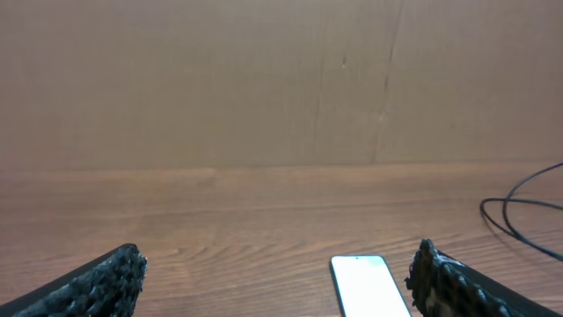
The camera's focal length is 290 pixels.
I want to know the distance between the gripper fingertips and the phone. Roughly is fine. 294 mm
